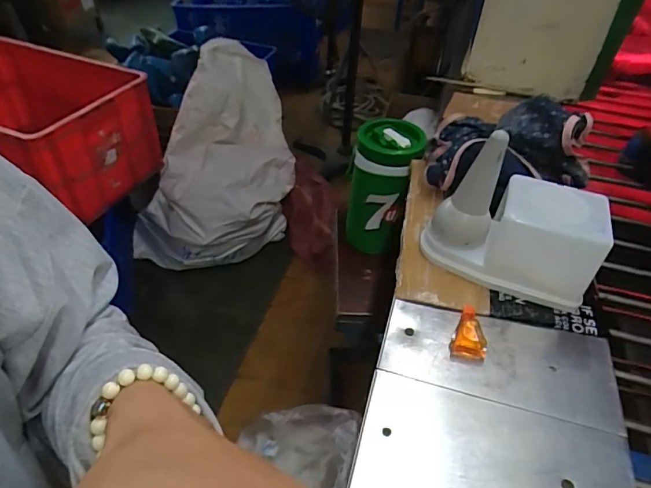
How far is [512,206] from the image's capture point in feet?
1.668

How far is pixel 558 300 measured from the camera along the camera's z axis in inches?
20.83

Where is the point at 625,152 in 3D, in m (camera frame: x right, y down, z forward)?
(0.568, -0.174, 0.878)

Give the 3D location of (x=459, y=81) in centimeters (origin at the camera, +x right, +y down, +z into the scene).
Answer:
(29.0, -35.0, 100.0)

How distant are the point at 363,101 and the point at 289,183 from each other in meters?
1.147

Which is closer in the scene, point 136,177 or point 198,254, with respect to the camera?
point 136,177

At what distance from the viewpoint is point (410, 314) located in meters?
0.530

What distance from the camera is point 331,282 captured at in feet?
5.214

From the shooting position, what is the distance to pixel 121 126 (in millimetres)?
1264

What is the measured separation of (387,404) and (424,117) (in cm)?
125.8

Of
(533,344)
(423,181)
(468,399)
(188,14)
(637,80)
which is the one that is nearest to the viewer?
(468,399)

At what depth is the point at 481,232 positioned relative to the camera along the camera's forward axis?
1.768 feet

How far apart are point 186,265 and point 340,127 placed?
1216 mm

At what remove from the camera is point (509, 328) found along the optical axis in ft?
1.708

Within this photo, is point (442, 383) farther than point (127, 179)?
No

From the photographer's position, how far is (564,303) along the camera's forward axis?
527 mm

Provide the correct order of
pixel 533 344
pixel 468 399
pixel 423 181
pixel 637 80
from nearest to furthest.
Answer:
pixel 468 399
pixel 533 344
pixel 423 181
pixel 637 80

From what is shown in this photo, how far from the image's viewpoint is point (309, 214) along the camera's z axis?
1742mm

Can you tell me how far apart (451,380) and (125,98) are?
1.146 m

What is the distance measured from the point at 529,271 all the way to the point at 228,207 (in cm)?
108.9

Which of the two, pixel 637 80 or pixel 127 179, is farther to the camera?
pixel 127 179

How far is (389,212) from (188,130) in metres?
0.854

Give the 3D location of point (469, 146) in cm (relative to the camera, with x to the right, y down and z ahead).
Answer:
(19.4, -13.2, 62.5)
